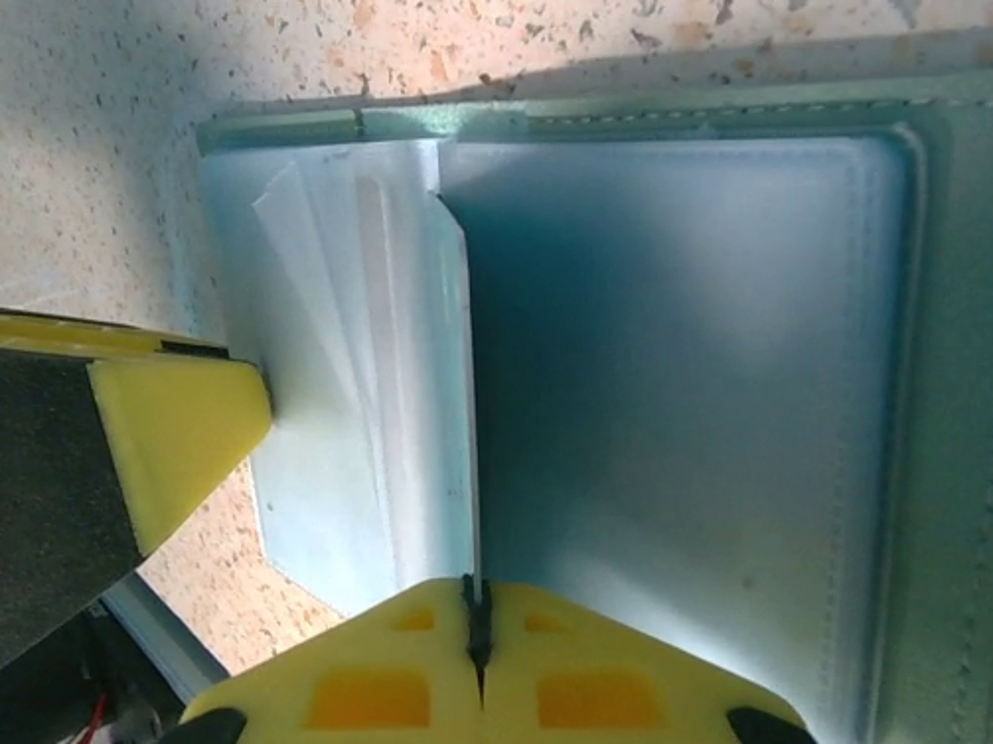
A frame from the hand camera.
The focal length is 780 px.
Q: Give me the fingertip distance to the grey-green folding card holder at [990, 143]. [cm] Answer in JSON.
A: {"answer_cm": 7.3}
